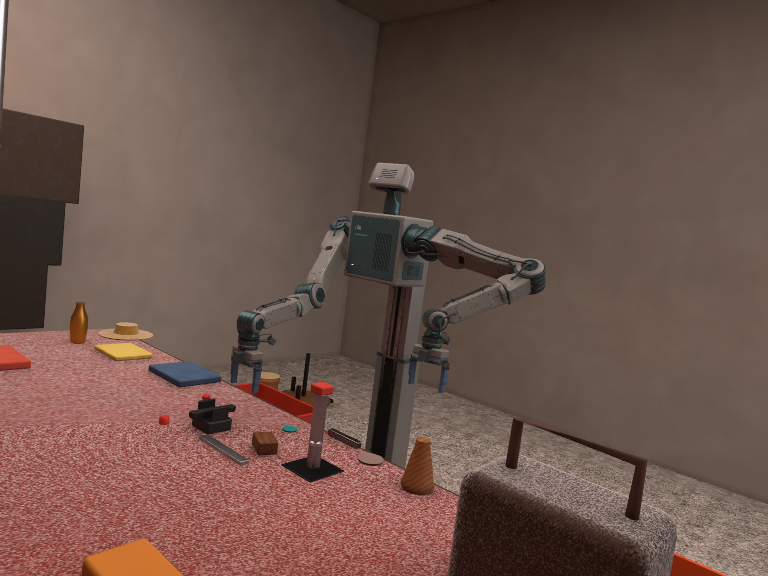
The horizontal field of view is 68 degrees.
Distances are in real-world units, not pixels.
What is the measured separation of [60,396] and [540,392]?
12.300 feet

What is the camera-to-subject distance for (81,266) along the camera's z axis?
420.9cm

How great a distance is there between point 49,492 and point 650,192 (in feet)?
13.608

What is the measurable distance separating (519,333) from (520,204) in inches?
43.79

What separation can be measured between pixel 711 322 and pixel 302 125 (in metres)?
3.872

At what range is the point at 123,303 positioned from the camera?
448.4 centimetres

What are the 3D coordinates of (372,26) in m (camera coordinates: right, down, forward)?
(-0.120, -2.735, 5.948)

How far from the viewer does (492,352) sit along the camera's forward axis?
5.075 meters

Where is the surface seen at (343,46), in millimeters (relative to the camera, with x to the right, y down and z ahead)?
(-406, -2423, 5704)

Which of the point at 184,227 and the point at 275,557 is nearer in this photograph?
the point at 275,557

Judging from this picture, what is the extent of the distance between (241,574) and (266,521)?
0.674ft

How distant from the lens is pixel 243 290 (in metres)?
5.295

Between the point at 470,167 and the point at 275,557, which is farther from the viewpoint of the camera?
the point at 470,167

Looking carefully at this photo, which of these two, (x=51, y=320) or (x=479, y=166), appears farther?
(x=479, y=166)

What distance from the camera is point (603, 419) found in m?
4.414

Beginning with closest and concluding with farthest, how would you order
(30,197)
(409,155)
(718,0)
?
(30,197) < (718,0) < (409,155)

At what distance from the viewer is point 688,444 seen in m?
4.015

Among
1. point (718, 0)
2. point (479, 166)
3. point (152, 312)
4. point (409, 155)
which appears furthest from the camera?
point (409, 155)

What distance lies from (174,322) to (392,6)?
11.880 ft

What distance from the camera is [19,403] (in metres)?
1.838

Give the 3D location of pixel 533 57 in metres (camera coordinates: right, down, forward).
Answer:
(1.271, -1.960, 4.835)

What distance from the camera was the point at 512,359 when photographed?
4942mm

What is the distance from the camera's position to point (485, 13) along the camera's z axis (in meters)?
5.154
